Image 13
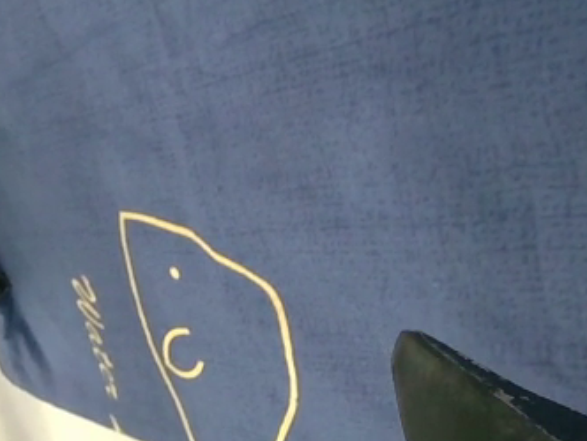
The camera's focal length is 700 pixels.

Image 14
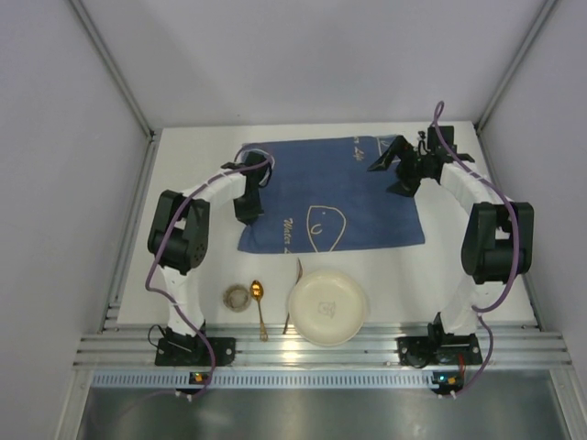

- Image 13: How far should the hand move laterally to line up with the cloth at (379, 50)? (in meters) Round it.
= right: 0.06
